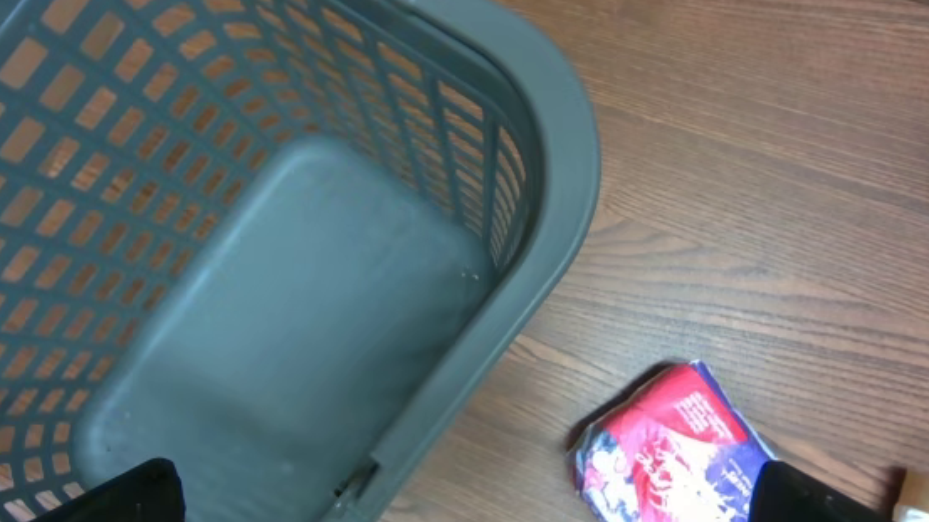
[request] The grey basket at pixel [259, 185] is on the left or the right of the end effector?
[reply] In the photo, the grey basket is found to the left of the gripper.
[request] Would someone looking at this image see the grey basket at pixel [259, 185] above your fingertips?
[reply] Yes.
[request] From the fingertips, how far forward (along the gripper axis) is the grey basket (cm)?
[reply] Along the tool axis, the grey basket sits beyond the tool tip by 39.5 centimetres.
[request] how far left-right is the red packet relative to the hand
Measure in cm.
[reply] The lateral shift required before the jaws line up with the red packet is 14.8 centimetres to the right.
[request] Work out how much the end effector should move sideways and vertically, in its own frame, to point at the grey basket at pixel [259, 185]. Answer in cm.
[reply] To center the grey basket at pixel [259, 185] on the tool axis, the gripper moves 17.1 centimetres to the left and 4.7 centimetres down.
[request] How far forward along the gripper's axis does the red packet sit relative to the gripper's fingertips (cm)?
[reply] Counting only the direction the gripper points, the red packet is ahead of the jaw tips by 22.1 centimetres.
